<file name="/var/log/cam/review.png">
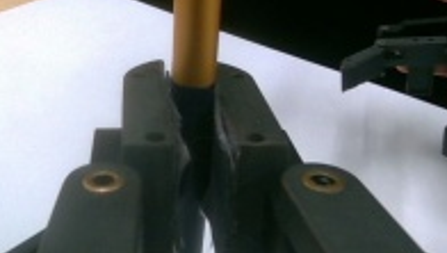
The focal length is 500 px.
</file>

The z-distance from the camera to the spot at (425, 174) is 438 millimeters.
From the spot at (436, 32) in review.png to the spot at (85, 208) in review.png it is 402 millimeters.
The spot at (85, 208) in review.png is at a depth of 63 millimeters.
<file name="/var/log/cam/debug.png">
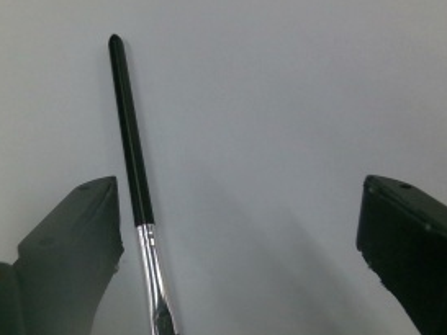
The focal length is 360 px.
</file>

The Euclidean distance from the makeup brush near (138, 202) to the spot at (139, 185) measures 7 millimeters.
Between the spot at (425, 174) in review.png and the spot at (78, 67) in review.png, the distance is 302 millimeters.
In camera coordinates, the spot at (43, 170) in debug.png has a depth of 153 millimeters.
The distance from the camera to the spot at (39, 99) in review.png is 366 millimeters.
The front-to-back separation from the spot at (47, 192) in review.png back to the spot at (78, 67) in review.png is 139 millimeters.
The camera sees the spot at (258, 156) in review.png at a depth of 79 millimeters.
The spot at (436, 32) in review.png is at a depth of 412 millimeters.
